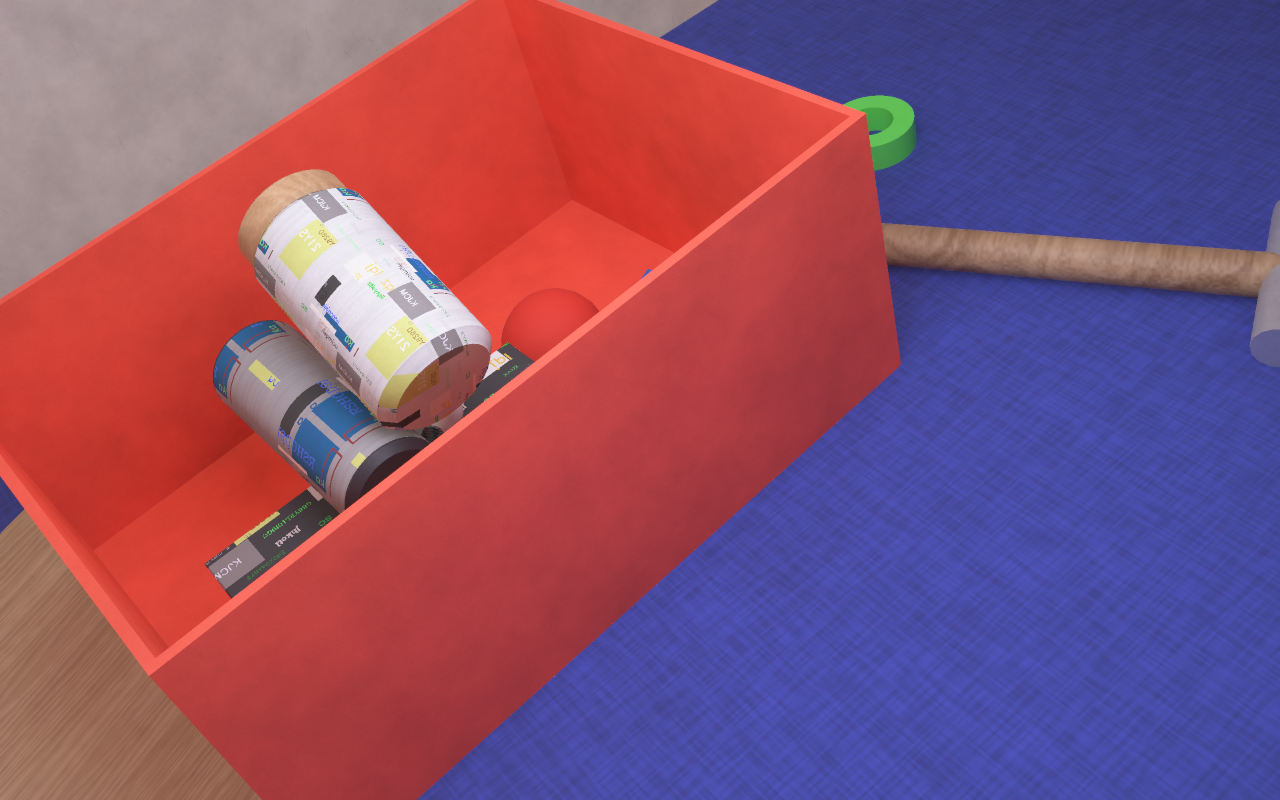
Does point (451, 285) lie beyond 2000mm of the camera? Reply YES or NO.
NO
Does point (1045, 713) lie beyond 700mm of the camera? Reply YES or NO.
NO
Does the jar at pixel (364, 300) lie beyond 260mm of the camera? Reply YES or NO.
YES
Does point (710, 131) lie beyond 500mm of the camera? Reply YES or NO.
YES
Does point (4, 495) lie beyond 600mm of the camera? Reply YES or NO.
YES
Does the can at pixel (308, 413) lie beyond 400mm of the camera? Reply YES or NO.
YES
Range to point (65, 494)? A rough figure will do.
About 760mm
